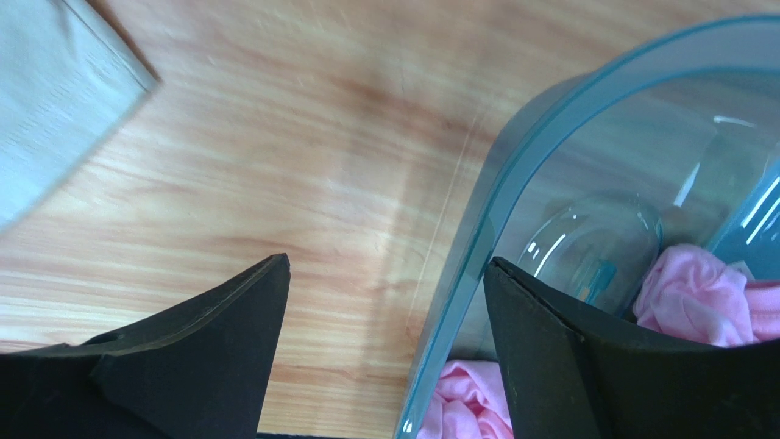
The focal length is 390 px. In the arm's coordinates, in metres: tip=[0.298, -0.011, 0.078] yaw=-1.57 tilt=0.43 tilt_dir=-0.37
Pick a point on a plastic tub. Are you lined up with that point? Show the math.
Plastic tub: pixel (654, 132)
Spot straight below the gripper: (363, 193)
Error right in the image ~ 0.160 m
Error up in the image ~ 0.026 m
Image right, in the arm's axes = (cos(yaw), sin(yaw)) = (cos(-1.57), sin(-1.57)) = (0.001, -1.000)
Image up, in the arm's axes = (-sin(yaw), cos(yaw)) = (1.000, 0.001)
Move = error right * image right + error up * image up = 0.160 * (0.001, -1.000) + 0.026 * (1.000, 0.001) = (0.026, -0.160) m
New position = tip + move = (0.298, -0.011) + (0.026, -0.160) = (0.324, -0.171) m
Distance to move = sqrt(0.026**2 + (-0.160)**2) = 0.162 m
Lined up (within 0.02 m)? 0.162 >= 0.02, so no
